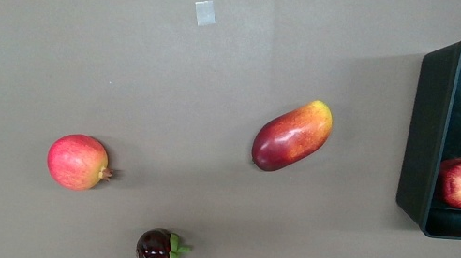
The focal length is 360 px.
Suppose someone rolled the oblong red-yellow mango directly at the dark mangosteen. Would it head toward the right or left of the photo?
Left

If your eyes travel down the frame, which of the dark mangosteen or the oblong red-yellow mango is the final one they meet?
The dark mangosteen

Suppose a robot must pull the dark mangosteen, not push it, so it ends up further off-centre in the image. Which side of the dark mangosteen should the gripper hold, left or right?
Left

